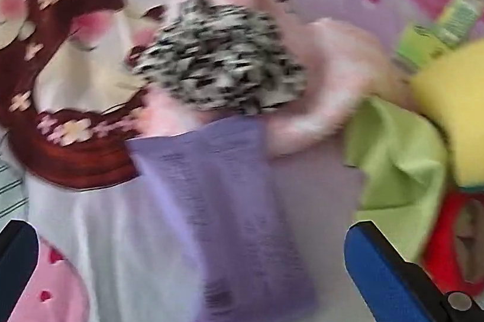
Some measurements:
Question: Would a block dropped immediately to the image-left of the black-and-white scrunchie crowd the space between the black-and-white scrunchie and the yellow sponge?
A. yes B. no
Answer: B

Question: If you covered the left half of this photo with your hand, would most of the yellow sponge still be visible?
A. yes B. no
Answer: A

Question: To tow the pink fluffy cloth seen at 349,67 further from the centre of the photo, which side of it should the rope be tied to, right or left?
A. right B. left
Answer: A

